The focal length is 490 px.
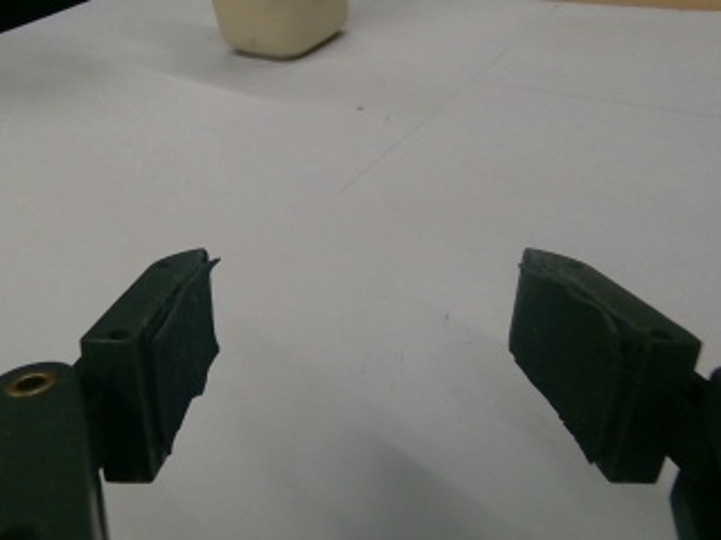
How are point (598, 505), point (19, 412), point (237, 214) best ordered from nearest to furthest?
point (19, 412) < point (598, 505) < point (237, 214)

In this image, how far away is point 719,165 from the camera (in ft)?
0.698

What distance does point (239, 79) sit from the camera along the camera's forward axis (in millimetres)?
332

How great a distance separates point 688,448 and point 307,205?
0.569 feet

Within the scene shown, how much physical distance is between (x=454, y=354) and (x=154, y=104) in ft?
0.878

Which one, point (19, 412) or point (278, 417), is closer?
point (19, 412)

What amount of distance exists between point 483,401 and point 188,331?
0.302ft

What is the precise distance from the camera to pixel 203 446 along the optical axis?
138 mm

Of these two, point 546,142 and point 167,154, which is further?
point 167,154

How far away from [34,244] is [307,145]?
140 mm

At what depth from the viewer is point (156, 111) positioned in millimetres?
307

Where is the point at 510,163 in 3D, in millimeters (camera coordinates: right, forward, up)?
(68, 228, 49)

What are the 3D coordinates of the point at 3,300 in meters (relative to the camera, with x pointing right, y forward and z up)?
(-0.146, 0.189, -0.012)

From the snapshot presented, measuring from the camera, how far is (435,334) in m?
0.161

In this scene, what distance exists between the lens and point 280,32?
0.328m

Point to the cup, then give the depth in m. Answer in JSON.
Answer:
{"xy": [282, 25], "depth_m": 0.325}

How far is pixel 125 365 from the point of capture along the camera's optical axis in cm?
6.5

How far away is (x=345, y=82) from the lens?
31.1 cm
